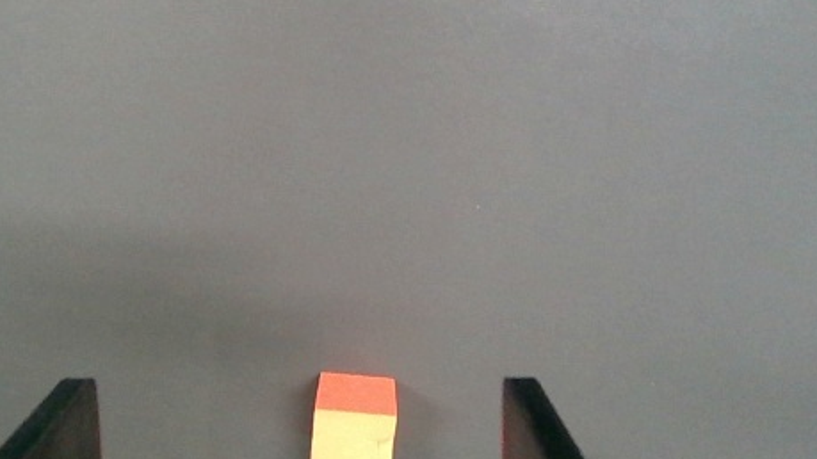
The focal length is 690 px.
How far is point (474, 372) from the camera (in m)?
0.550
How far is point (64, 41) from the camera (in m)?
0.533
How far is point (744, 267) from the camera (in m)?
0.527
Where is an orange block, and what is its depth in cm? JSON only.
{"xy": [356, 410], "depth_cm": 50.2}
